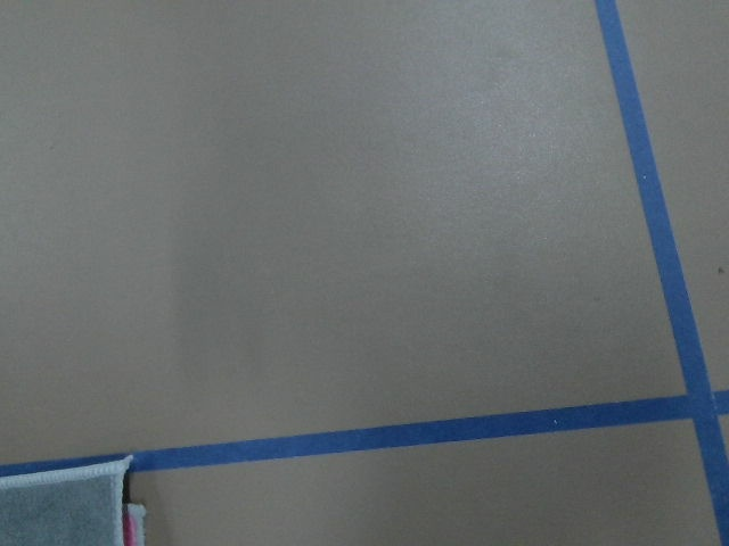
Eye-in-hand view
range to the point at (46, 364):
11.4 in
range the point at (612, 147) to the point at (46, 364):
12.7 in
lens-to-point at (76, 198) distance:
12.2 in
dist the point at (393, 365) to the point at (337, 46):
7.2 in
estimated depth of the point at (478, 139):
10.8 in
